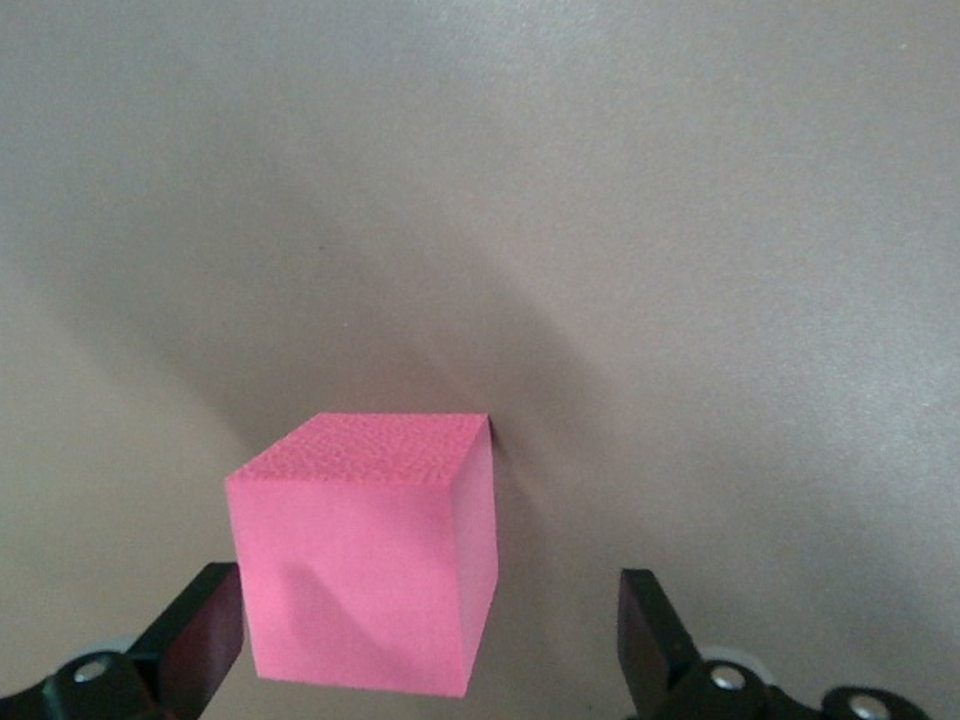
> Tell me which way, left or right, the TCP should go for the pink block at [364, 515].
Left.
